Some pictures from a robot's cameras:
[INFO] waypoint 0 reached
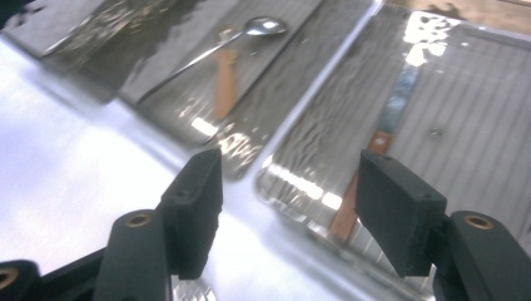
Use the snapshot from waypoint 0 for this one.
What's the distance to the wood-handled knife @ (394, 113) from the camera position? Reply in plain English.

23.8 cm from the camera.

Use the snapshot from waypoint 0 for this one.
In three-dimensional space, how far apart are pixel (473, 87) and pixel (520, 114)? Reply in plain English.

They're about 3.9 cm apart.

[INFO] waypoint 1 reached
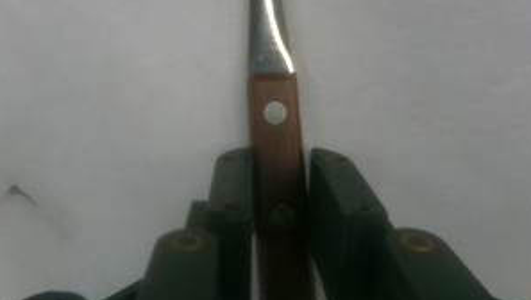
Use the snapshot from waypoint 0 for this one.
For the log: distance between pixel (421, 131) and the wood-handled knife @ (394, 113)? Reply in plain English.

My estimate is 2.7 cm.

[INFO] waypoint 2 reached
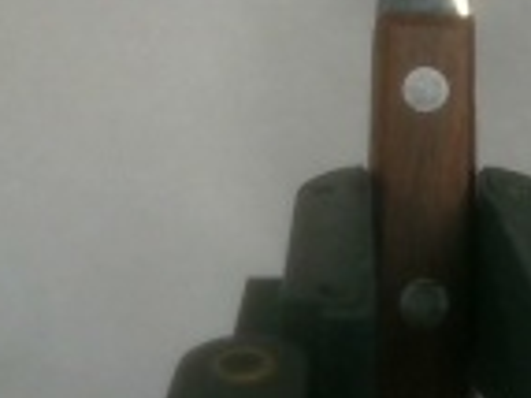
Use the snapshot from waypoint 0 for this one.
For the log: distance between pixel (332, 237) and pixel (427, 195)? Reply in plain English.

It's about 14.4 cm.

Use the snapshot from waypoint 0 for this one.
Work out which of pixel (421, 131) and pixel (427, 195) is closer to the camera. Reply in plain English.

Pixel (427, 195), I think.

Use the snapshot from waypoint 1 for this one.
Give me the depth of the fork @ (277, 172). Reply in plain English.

Somewhere near 8.7 cm.

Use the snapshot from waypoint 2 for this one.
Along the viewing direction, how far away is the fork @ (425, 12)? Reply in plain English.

The depth is 8.6 cm.

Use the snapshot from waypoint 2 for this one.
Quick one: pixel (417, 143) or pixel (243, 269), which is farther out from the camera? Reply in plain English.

My answer is pixel (243, 269).

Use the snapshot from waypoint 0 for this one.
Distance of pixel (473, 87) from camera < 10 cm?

no

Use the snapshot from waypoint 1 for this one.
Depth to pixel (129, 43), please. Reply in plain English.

Its depth is about 10.9 cm.

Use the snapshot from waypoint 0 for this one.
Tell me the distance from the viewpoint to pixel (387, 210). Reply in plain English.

About 8.1 cm from the camera.

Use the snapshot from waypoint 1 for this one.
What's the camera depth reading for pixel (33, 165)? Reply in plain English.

The camera is 11.0 cm from pixel (33, 165).

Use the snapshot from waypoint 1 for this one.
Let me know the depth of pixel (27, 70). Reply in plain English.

It's 10.9 cm away.

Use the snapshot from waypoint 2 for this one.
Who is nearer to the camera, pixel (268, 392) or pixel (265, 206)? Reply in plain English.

Pixel (268, 392) is in front.

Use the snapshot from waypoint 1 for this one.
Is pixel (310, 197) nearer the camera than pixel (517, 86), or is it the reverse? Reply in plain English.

It looks like pixel (310, 197) is nearer.

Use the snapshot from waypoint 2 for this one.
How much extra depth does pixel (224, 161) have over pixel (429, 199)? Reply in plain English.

8.6 cm more distance.

